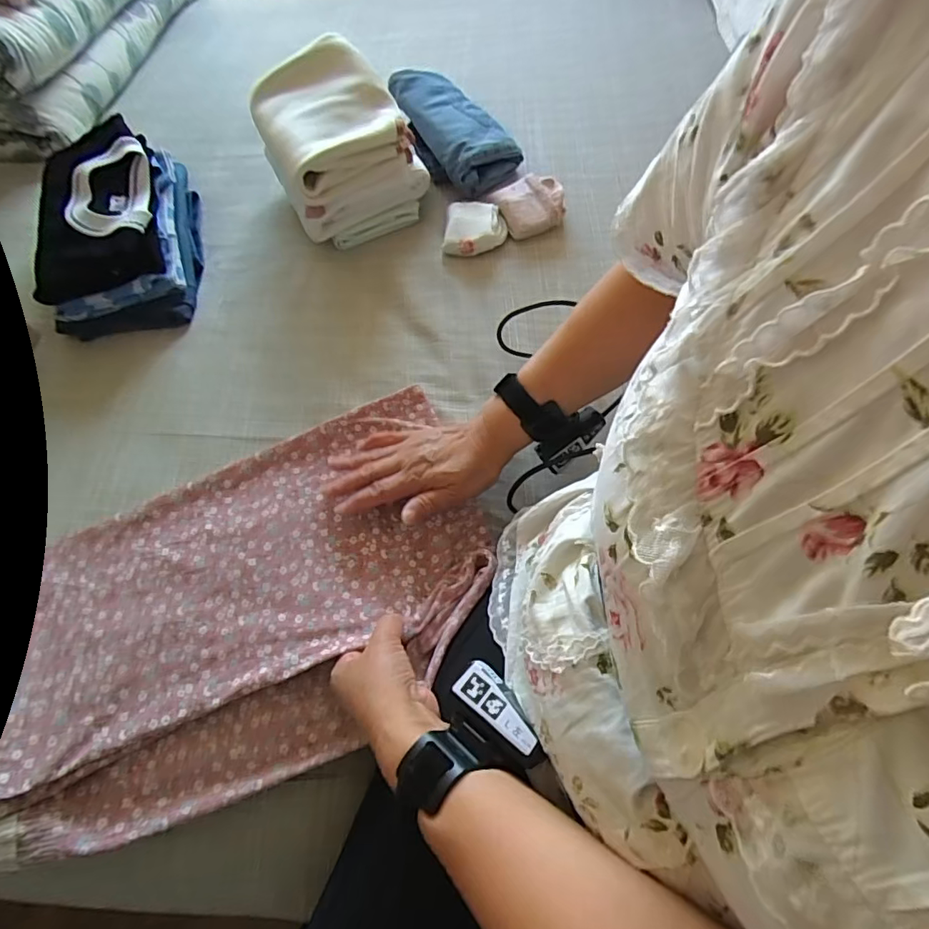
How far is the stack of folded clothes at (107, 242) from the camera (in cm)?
65.0
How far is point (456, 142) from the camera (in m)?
0.683
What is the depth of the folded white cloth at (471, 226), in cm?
66.4
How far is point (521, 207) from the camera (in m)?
0.659
